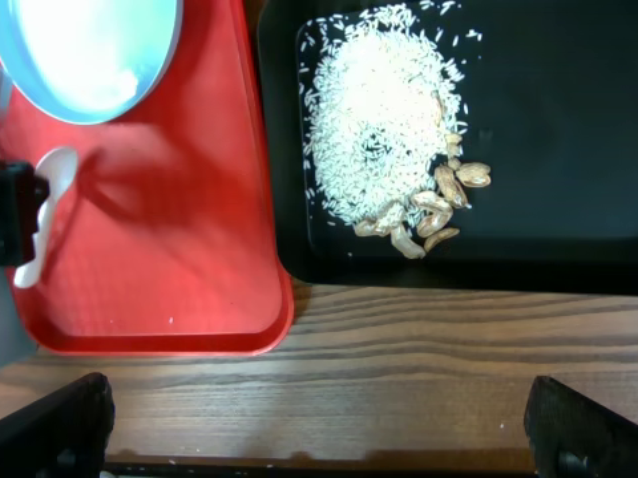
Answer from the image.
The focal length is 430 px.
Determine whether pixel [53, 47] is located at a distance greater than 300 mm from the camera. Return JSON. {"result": true}
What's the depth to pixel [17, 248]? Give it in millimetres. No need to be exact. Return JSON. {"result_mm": 268}
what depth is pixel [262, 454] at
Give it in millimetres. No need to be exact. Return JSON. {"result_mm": 390}
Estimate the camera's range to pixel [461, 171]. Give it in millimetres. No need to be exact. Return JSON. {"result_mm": 277}
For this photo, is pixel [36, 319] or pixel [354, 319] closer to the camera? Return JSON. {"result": "pixel [354, 319]"}
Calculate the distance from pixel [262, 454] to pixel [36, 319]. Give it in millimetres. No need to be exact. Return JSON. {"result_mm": 263}
